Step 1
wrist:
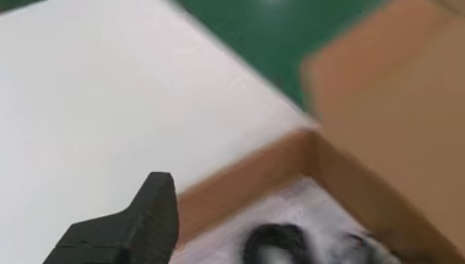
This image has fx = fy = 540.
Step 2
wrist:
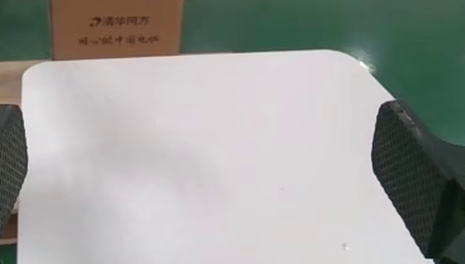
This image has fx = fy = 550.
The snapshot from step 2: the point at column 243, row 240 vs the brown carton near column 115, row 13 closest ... the point at column 243, row 240
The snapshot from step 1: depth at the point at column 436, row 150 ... 37.8 cm
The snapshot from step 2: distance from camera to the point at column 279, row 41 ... 282.4 cm
